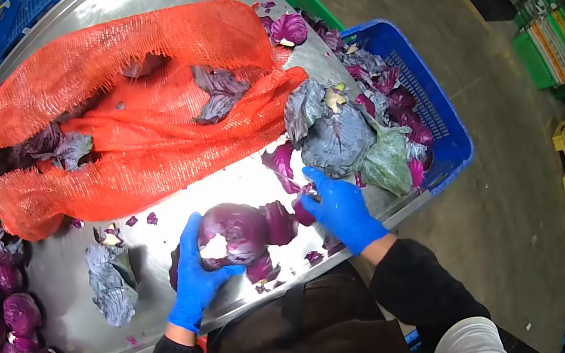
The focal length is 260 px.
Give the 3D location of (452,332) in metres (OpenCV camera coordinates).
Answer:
(0.217, 0.176, 0.230)

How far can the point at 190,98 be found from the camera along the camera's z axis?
0.534 metres

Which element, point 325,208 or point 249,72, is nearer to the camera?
point 325,208

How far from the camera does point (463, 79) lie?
1.716 m

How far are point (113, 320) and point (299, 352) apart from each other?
0.448 m

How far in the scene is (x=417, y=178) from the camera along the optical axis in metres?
0.532

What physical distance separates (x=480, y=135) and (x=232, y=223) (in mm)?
2150

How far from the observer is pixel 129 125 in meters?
0.497

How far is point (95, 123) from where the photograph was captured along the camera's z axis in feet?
1.582

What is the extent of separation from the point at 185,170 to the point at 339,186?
10.97 inches

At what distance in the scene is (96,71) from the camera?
39.9cm

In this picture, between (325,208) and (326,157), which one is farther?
(326,157)

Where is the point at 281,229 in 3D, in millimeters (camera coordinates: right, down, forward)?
(-2, 99, 485)

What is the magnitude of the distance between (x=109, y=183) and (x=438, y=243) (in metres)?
1.665

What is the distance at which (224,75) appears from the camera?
540mm

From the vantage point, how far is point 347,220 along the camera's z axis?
0.385 metres

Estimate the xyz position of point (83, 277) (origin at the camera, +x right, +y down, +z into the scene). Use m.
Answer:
(-0.493, 0.244, 0.486)

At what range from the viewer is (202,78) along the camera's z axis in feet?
1.734

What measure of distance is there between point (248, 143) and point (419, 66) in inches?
32.41

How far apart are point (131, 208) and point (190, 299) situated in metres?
0.231
